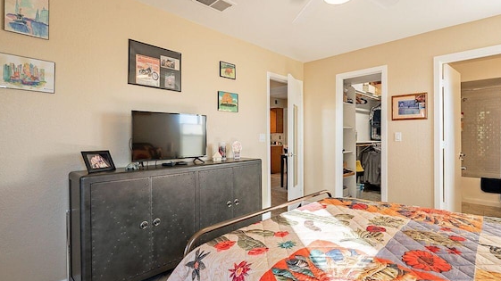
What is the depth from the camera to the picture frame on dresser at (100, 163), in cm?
192.5
